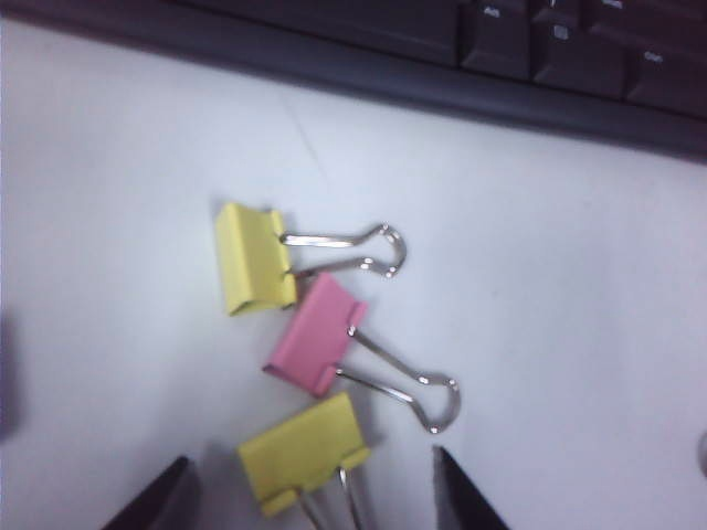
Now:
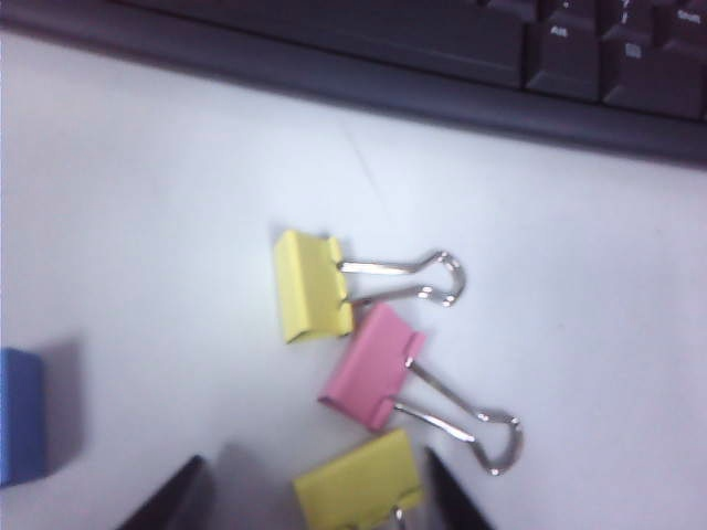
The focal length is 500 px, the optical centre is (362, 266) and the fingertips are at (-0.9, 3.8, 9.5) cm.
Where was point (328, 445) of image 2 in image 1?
[273, 411]
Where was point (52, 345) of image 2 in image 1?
out of view
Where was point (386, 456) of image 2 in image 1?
[329, 419]
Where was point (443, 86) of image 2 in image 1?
[382, 63]
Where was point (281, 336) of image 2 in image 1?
[224, 307]
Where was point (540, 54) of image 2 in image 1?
[475, 34]
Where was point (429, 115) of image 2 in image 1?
[368, 91]
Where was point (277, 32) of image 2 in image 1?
[216, 5]
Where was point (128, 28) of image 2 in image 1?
out of view
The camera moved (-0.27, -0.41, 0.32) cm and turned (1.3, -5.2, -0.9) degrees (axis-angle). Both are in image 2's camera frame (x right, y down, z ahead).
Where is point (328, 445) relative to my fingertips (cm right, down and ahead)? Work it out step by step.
Same point in image 1: (273, 411)
Lens distortion: small
Without the rotation = (273, 411) rotated by (-1.3, 5.2, 0.9) degrees = (316, 420)
Shift in y = 420 − 445 = -25 px
Pixels from centre = 420 − 266 = 154 px
Depth = (focal length × move down − pixels from centre × move ahead) / shift = (500 × (-0.41) − 154 × 0.32) / (-25) = (-205 − 49.28) / (-25) = -254.28 / (-25) = 10.2 cm
Right of the camera = (x − centre x) × depth / focal length = (328 − 362) × 10.2 / 500 = -0.7 cm
Down from the camera = (y − centre y) × depth / focal length = (445 − 266) × 10.2 / 500 = 3.7 cm
From the fingertips = (right, down, depth) − fingertips = (-0.7, 3.7, 10.2) − (-0.9, 3.8, 9.5) = (0.2, -0.1, 0.7) cm
If I closed now, would that point be between the fingertips? maybe
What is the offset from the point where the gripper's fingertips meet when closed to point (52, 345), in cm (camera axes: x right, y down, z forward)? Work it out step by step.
Same point in image 1: out of view, so can't triangulate
Depth by eye ≈ 10.6 cm
Right of the camera = (x − centre x) × depth / focal length = (52 − 362) × 10.6 / 500 = -6.6 cm
Down from the camera = (y − centre y) × depth / focal length = (345 − 266) × 10.6 / 500 = 1.7 cm
From the fingertips = (right, down, depth) − fingertips = (-6.6, 1.7, 10.6) − (-0.9, 3.8, 9.5) = (-5.7, -2.1, 1.1) cm
If I closed now, would that point be between the fingertips? no
